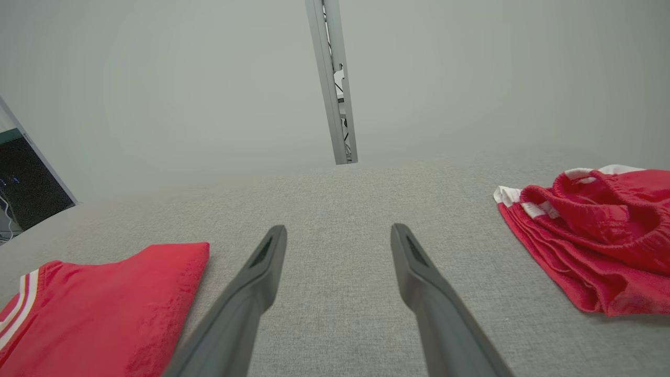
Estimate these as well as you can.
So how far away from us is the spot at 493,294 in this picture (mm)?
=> 194 mm
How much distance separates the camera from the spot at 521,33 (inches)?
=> 22.2 in
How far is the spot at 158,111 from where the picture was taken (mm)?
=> 728 mm
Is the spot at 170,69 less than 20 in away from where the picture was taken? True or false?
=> false
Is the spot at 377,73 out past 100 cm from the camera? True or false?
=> false
